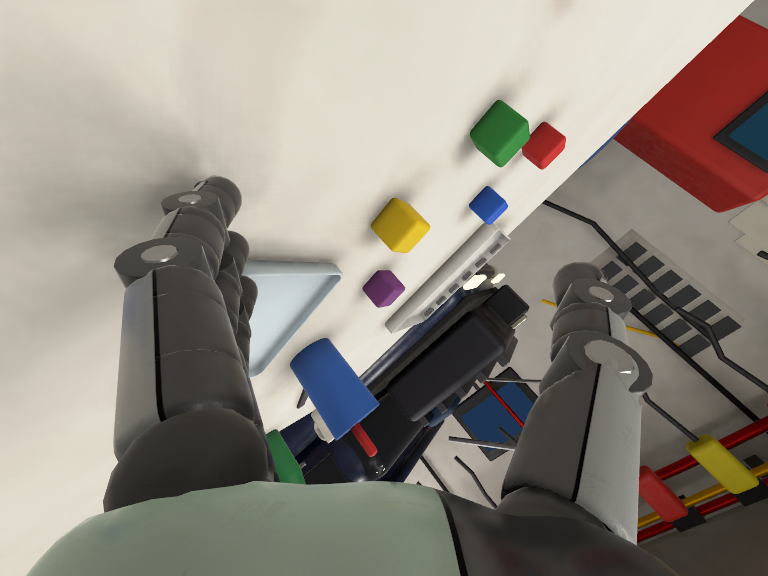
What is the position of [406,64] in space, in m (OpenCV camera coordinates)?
(0.011, -0.109, 0.152)

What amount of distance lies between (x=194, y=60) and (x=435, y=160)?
0.582 feet

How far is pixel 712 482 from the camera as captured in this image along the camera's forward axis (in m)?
3.320

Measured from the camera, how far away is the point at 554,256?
390.1cm

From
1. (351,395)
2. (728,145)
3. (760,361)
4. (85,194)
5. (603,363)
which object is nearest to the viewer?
(603,363)

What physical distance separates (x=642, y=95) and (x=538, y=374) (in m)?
4.125

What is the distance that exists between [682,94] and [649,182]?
5.981ft

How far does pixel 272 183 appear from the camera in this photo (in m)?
0.154

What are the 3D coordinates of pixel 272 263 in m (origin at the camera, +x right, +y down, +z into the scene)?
(-0.071, -0.016, 0.197)

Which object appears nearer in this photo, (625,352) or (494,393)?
(625,352)

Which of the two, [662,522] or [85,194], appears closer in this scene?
[85,194]

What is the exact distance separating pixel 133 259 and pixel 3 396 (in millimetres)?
158

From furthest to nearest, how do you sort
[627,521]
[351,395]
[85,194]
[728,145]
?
[728,145], [351,395], [85,194], [627,521]

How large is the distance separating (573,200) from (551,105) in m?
4.174

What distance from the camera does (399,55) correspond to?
0.476ft

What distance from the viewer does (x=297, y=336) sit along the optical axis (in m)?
0.339

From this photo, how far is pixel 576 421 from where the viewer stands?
0.068 m

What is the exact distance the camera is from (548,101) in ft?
0.967

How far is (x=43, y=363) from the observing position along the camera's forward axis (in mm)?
148

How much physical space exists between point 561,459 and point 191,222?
0.106m

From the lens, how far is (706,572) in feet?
9.661

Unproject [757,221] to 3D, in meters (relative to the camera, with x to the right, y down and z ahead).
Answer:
(3.691, -0.657, 3.068)

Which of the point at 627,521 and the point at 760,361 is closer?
the point at 627,521
